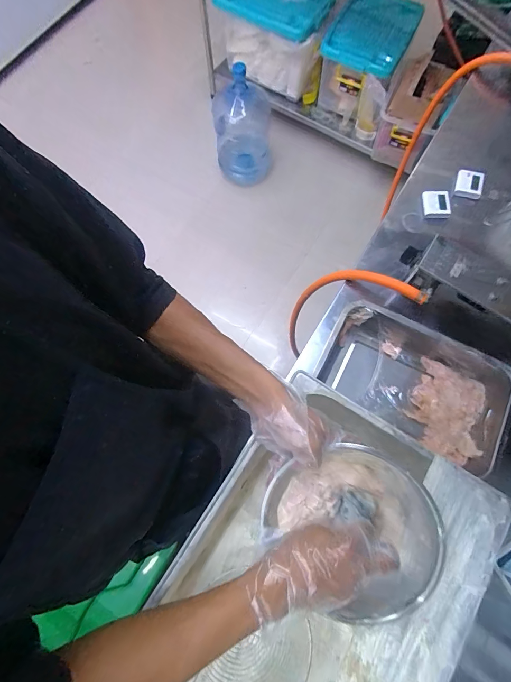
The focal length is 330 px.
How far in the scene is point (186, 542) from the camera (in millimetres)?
388

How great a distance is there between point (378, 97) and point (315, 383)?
5.654 ft

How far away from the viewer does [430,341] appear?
0.571 m

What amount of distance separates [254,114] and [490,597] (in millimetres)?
1866

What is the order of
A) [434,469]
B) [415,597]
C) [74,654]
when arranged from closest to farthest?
[74,654] < [415,597] < [434,469]

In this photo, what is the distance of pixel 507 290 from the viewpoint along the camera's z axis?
57.4 centimetres

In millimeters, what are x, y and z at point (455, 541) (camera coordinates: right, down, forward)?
(242, 244, 383)

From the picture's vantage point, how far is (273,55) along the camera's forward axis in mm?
1755

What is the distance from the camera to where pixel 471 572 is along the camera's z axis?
1.227ft

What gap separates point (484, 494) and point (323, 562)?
246 millimetres

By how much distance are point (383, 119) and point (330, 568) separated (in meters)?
1.914

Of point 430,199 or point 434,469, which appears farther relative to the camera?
point 430,199

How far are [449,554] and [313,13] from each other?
2.137 metres

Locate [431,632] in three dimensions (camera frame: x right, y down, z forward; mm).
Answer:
(200, 332, 352)

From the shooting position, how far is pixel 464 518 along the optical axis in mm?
393

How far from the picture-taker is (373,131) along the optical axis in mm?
1737

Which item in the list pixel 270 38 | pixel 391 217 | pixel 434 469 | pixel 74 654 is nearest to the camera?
pixel 74 654

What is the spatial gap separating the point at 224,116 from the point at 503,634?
1974 millimetres

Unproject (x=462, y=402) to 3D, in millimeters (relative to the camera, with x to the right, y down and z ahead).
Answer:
(360, 109, 565)

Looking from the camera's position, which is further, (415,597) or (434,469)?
(434,469)

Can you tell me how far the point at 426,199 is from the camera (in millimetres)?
734

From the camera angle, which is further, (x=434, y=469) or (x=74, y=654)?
(x=434, y=469)

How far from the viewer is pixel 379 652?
1.141 feet
